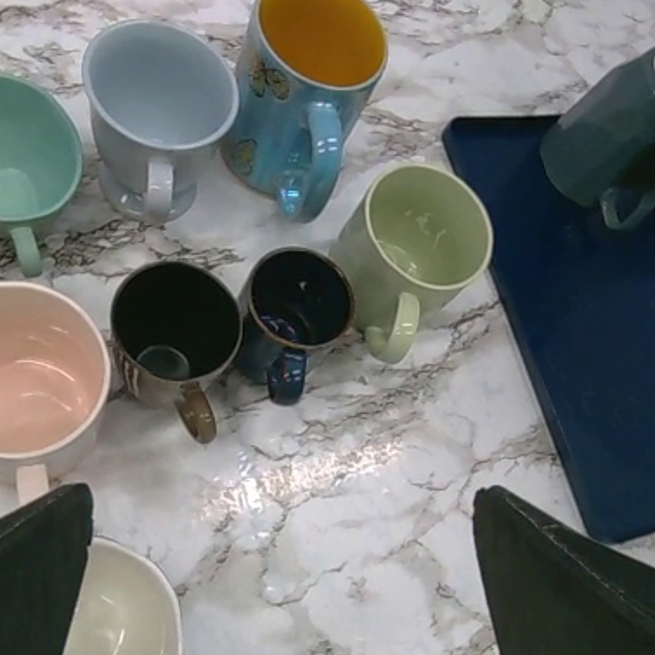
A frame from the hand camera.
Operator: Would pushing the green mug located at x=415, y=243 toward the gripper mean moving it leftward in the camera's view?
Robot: Yes.
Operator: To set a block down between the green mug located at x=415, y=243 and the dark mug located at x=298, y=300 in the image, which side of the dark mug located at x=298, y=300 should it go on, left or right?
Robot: Right.
